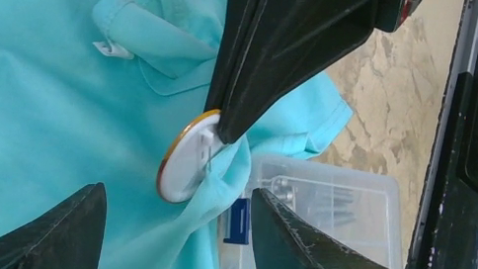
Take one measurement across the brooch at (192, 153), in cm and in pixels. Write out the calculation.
True size ≈ 4.1 cm
Opposite edges: (163, 199), (220, 112)
Size in the image = √((220 − 163)² + (199 − 112)²) = 104 px
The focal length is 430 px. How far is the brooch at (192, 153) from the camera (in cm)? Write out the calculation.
Depth = focal length × true size ÷ size in the image = 430 × 4.1 ÷ 104 = 17.0 cm
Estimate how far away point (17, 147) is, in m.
0.224
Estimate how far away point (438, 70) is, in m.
0.460
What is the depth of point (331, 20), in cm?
16.2
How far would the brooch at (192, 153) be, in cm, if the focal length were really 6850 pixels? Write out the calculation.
Depth = focal length × true size ÷ size in the image = 6850 × 4.1 ÷ 104 = 270.0 cm
